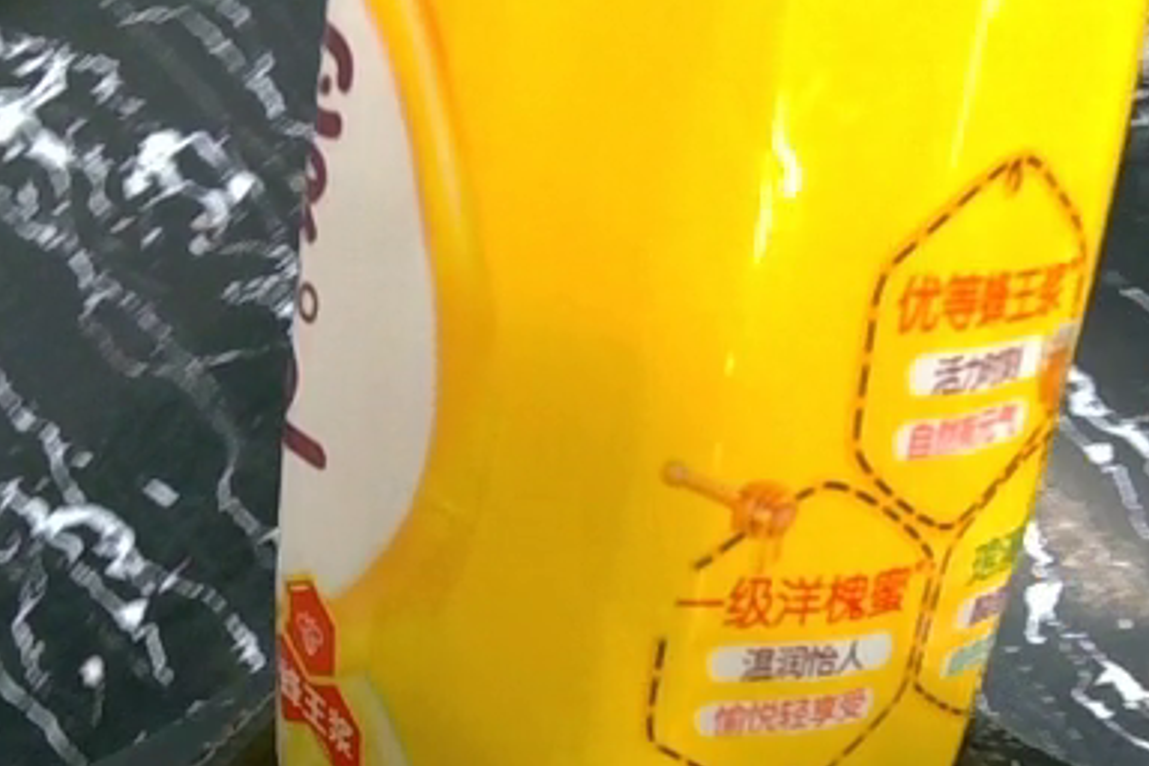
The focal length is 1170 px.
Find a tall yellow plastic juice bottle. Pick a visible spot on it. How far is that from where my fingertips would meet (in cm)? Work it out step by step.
Where the fingertips would meet: pixel (593, 665), depth ≈ 14.9 cm
Tall yellow plastic juice bottle: pixel (728, 85), depth ≈ 6.3 cm
Forward = object depth - fingertip depth = 6.3 - 14.9 = -8.6 cm
Right of the fingertips ≈ 0.8 cm
Down from the fingertips ≈ -4.2 cm
Straight-line distance = √(forward² + right² + down²) = √((-8.6)² + 0.8² + (-4.2)²) = 9.6 cm
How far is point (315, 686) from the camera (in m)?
0.09
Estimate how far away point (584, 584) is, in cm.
7.4
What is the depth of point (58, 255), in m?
0.39
